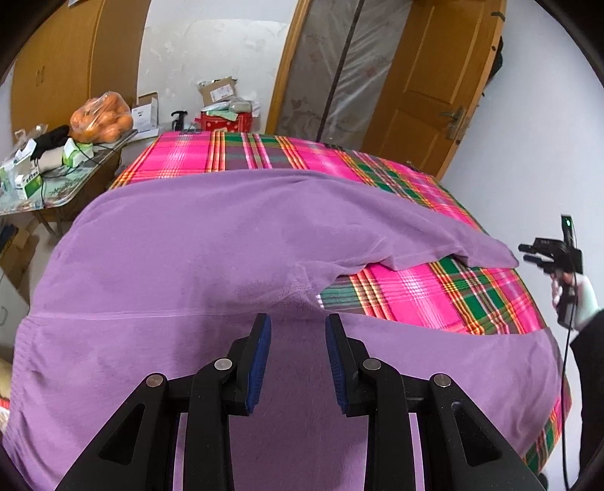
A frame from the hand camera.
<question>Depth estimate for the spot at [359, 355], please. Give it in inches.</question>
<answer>3.3 in.</answer>
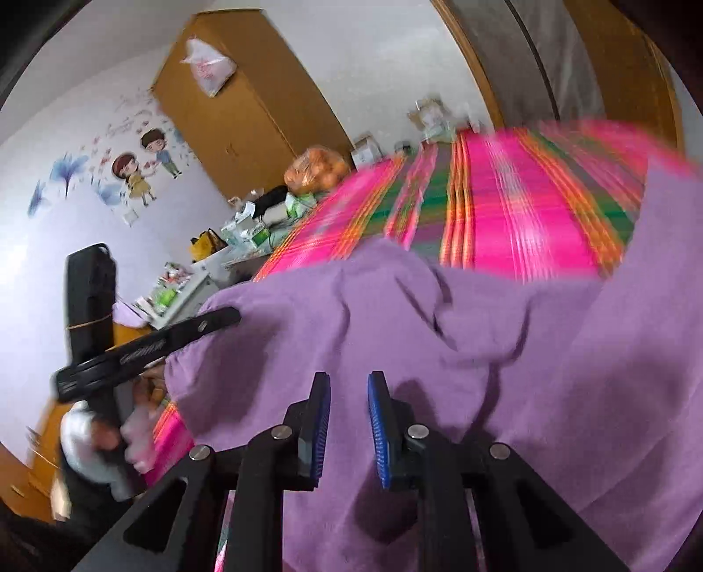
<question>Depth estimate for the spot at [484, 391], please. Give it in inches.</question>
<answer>4.0 in.</answer>
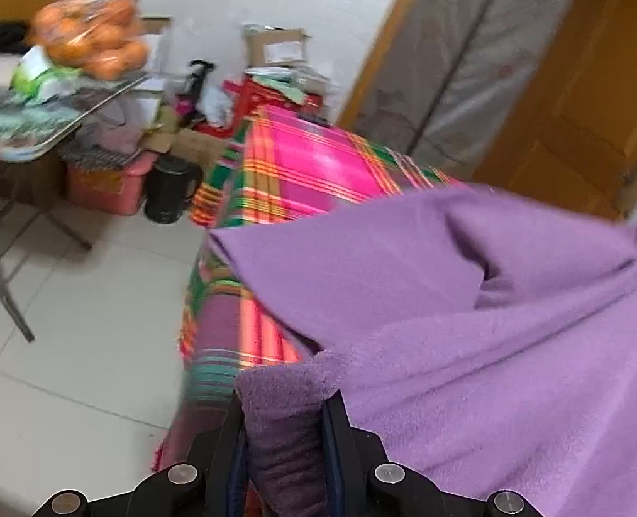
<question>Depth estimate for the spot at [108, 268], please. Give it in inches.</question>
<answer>41.8 in.</answer>
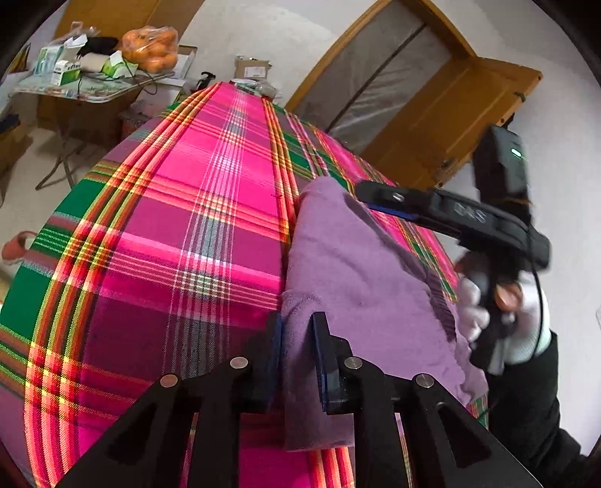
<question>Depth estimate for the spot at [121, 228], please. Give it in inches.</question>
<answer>4.2 in.</answer>
